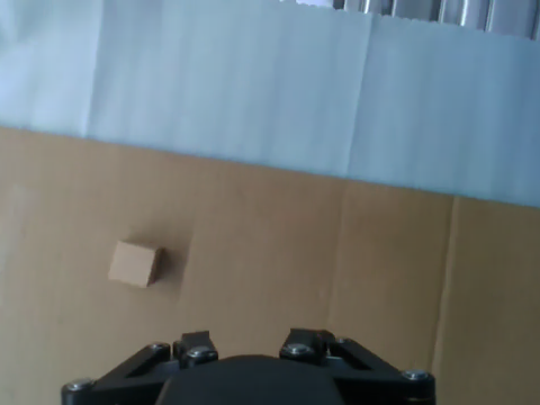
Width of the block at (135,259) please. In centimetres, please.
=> 3.3
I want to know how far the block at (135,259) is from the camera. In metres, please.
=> 0.380
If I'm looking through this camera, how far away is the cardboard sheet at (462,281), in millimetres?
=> 404
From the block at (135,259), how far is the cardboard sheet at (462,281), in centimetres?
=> 25.6
